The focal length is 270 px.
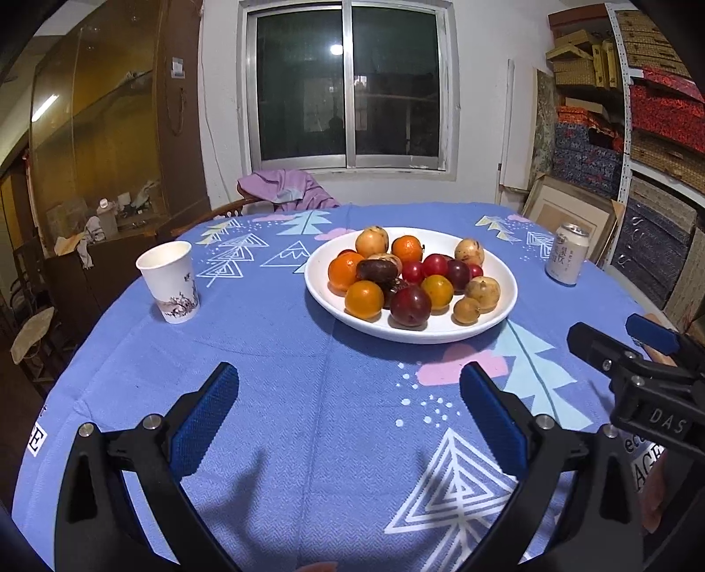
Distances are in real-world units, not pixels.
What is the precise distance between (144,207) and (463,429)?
4.896 feet

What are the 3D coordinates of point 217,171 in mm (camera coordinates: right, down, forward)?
(-710, -644, 1252)

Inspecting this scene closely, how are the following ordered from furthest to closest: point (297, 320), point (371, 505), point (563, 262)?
point (563, 262) > point (297, 320) > point (371, 505)

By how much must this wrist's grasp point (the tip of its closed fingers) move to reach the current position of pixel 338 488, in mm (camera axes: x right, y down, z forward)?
(-6, 94, 11)

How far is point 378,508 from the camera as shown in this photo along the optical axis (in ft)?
0.417

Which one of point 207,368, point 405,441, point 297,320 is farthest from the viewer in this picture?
point 297,320

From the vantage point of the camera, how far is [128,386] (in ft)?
0.626

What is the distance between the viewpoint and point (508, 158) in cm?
124.0

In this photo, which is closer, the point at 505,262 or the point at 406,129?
the point at 505,262

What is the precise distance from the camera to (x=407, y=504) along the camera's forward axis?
0.128 meters

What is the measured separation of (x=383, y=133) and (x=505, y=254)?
3.994ft

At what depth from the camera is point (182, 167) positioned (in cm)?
100.7

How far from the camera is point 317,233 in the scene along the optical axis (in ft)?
1.627

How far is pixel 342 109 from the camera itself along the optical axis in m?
1.252

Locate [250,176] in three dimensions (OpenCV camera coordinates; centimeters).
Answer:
(-43.3, -50.6, 107.5)

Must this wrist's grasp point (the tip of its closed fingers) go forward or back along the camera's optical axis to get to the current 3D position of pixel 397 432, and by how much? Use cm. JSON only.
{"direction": "forward", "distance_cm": 4.6}

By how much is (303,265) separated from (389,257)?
140mm

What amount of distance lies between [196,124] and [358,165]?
0.934 meters

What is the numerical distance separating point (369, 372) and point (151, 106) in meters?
1.235

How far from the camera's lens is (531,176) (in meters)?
1.266

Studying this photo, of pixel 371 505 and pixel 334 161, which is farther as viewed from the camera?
pixel 334 161

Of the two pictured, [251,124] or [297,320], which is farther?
[251,124]

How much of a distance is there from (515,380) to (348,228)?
0.395 metres

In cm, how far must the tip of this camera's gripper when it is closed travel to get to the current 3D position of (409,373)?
11.5

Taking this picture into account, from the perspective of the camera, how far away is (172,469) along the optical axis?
49 mm

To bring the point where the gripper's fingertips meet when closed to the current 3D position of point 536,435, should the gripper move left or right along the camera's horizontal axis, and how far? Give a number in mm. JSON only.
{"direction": "right", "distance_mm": 55}

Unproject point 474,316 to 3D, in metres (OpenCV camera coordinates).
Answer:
(0.126, 0.026, 0.248)
